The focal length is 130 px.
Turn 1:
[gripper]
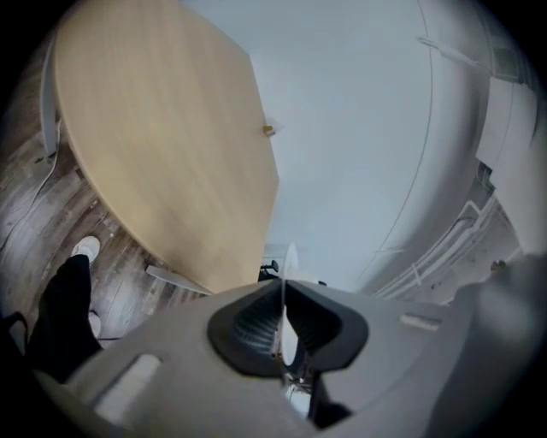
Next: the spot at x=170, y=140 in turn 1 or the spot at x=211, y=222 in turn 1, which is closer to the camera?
spot at x=170, y=140 in turn 1
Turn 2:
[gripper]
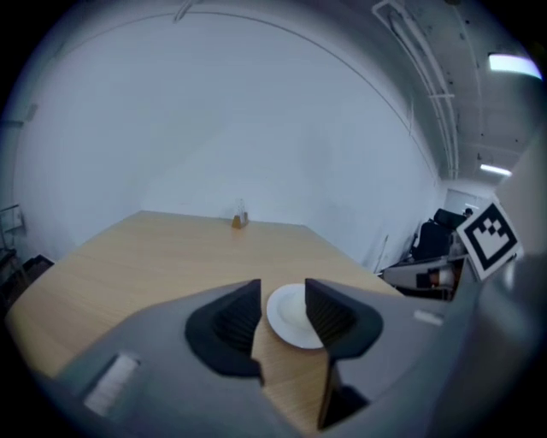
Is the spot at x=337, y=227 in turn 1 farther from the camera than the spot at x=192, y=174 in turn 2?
Yes
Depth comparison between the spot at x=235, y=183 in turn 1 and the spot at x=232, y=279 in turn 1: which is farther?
spot at x=235, y=183 in turn 1
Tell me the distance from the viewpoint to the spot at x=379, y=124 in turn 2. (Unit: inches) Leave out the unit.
31.8
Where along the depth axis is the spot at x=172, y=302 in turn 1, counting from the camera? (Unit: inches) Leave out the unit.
27.3
